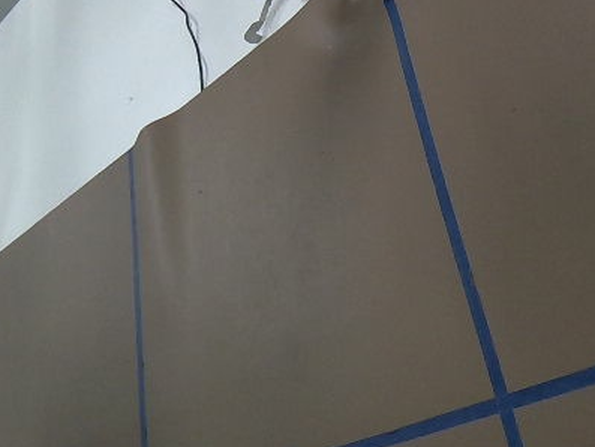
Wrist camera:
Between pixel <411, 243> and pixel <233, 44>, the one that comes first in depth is pixel <411, 243>.
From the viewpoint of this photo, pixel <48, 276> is 0.935 meters away.
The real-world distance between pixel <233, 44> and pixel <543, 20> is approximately 0.538 meters.
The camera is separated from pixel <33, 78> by 1.393 meters.
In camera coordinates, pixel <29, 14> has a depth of 1.486 meters.
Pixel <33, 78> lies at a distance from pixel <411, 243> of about 1.100 meters.
